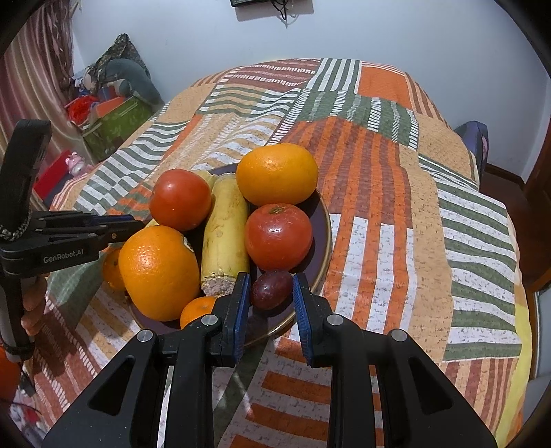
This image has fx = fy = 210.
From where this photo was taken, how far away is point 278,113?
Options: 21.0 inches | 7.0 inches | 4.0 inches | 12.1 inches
12.1 inches
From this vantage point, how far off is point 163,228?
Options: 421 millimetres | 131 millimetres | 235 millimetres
131 millimetres
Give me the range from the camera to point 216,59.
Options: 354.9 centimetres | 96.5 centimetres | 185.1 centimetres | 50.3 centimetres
96.5 centimetres
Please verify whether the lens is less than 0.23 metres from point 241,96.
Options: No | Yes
No
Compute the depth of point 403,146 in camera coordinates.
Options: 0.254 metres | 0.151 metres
0.254 metres
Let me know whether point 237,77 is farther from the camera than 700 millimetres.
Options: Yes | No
No
